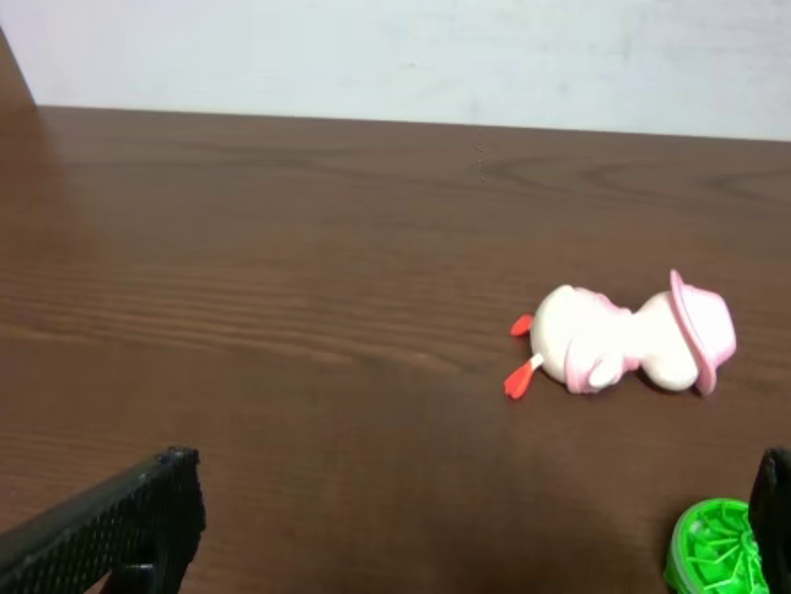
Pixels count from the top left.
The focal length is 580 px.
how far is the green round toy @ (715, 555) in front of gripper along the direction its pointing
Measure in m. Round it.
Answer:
It's 0.08 metres.
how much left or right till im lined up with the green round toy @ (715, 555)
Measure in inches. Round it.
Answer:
Probably 4 inches right.
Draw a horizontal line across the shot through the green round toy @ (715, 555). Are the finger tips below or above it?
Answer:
In the shot, the finger tips are above the green round toy @ (715, 555).
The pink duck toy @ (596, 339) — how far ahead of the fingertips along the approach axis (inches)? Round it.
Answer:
7 inches in the pointing direction.
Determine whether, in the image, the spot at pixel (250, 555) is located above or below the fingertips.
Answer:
In the image, the spot at pixel (250, 555) is below the fingertips.
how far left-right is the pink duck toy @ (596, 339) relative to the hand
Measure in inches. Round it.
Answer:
From here, 3 inches right.
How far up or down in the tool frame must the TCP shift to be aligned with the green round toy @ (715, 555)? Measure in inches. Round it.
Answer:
It's 5 inches down.
